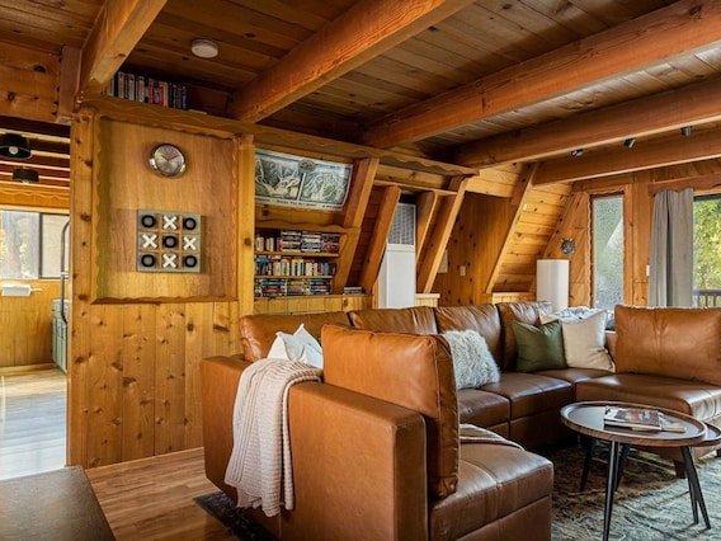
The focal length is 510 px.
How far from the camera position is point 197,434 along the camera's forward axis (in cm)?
349

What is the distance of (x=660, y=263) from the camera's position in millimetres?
5304

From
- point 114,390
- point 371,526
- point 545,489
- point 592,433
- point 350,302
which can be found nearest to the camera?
point 371,526

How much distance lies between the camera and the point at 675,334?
11.5 ft

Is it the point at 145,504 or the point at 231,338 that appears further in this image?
the point at 231,338

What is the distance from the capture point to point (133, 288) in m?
3.30

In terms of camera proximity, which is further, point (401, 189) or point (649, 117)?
point (401, 189)

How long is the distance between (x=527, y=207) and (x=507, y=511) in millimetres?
4771

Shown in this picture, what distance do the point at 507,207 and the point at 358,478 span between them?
4.80m

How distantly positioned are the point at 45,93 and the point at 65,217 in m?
4.34

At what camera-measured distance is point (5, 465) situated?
3.17 meters

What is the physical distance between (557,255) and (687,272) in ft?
5.20

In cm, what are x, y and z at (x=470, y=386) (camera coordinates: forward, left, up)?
(327, -71, -75)

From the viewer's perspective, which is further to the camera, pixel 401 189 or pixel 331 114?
pixel 401 189

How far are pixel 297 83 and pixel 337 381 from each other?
5.89 feet

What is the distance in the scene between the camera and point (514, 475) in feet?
6.03

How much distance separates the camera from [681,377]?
344cm

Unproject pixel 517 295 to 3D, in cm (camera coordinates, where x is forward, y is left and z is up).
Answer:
(656, -204, -32)

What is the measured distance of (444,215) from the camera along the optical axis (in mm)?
5403

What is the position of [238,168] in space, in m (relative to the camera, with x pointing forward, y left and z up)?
(3.66, 0.88, 0.74)

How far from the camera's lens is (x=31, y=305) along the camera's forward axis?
657 cm

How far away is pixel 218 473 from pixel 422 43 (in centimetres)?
256

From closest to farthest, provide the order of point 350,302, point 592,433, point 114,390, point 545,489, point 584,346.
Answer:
point 545,489
point 592,433
point 114,390
point 584,346
point 350,302
